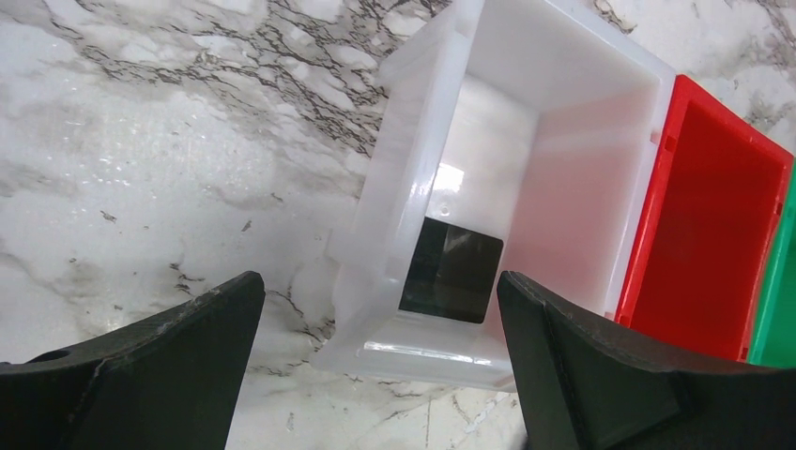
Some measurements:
With respect to the fingers, the white bin at [515, 152] is located on the right.
The approach-axis offset between the TCP and the white bin at [515, 152] is 0.12 metres.
